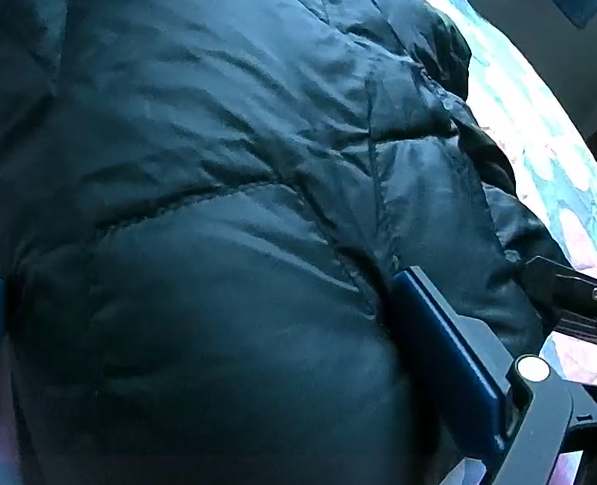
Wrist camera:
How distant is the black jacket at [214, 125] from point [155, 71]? 21 millimetres.
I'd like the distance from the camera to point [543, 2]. 1074 millimetres.
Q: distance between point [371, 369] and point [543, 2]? 1382 millimetres.
